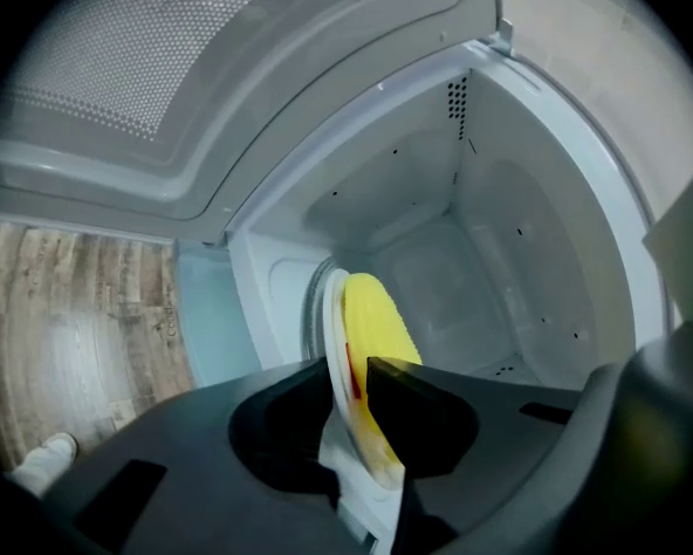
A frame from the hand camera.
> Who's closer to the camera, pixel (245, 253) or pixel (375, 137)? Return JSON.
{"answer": "pixel (375, 137)"}
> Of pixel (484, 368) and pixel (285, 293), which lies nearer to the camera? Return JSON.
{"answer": "pixel (285, 293)"}
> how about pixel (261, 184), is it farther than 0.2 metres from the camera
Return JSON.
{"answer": false}
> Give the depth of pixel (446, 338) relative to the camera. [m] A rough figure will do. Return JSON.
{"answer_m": 0.27}
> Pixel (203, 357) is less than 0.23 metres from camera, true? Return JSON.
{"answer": true}
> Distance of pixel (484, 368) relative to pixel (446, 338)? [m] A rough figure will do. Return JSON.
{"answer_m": 0.09}
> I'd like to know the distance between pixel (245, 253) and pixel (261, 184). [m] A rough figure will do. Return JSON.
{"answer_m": 0.05}
